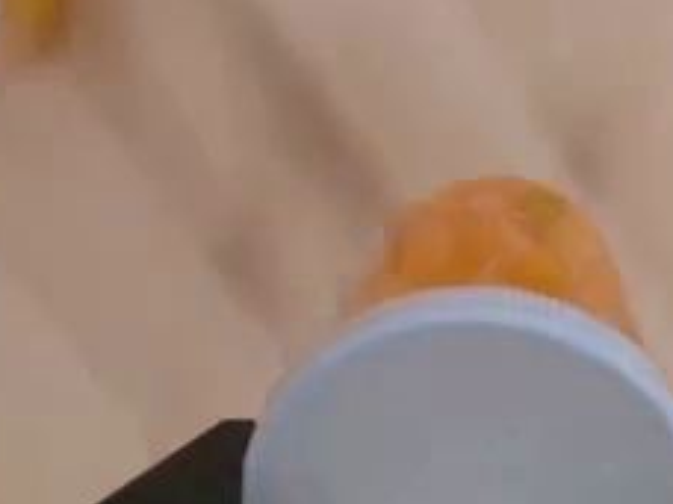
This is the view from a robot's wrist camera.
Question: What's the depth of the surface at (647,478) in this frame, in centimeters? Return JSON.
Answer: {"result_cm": 8.6}

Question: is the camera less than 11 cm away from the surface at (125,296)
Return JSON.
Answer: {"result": false}

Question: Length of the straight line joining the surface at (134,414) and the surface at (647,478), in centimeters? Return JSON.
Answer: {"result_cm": 19.9}

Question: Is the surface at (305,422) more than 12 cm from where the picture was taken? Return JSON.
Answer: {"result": false}

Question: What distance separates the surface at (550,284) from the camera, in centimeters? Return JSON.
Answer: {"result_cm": 10.3}

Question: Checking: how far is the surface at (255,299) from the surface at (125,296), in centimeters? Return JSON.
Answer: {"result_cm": 3.5}

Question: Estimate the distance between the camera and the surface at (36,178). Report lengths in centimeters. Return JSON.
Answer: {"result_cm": 25.3}

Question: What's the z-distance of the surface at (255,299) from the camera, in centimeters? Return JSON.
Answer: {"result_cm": 25.8}

